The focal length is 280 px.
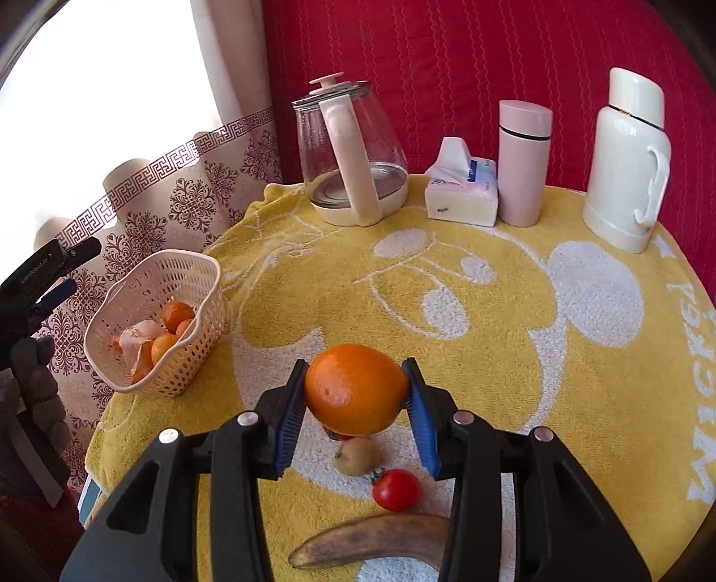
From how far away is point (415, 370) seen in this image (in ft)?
0.348

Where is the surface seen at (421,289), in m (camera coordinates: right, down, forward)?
(0.061, -0.005, 0.253)

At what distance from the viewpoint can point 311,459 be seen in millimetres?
167

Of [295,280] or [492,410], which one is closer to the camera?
[492,410]

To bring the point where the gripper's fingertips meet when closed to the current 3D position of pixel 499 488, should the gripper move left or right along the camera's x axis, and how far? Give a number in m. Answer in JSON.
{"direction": "right", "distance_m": 0.033}

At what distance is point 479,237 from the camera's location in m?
0.299

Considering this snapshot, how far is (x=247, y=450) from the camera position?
0.210 ft

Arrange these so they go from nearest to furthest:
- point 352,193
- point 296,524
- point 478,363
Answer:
point 296,524 < point 478,363 < point 352,193

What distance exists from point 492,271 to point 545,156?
0.524 feet

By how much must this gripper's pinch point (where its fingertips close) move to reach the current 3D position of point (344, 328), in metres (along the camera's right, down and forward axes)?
(-0.011, -0.007, 0.115)

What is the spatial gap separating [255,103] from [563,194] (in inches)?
33.53

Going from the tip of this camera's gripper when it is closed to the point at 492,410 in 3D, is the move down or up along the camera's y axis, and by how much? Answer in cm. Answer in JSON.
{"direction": "down", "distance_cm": 4.5}

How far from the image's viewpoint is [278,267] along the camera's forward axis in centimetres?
31.7

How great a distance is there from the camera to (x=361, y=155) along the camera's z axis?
0.822 ft

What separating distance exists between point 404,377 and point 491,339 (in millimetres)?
138

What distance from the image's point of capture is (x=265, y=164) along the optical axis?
74.4 centimetres

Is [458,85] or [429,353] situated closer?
[429,353]

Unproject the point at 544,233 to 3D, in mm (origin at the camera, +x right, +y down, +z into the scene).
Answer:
(239, -78, 282)

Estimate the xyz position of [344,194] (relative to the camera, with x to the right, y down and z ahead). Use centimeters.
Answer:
(-1.4, -12.9, 33.7)

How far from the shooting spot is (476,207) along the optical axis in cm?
30.2

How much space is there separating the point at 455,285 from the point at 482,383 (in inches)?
3.88

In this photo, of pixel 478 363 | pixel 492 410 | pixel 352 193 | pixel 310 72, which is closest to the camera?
pixel 492 410

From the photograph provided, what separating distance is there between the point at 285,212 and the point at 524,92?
2.180 feet

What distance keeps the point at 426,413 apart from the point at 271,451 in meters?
0.049

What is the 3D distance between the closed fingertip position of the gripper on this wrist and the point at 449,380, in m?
0.096

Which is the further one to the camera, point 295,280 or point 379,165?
point 379,165

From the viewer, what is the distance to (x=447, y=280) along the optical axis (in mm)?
252
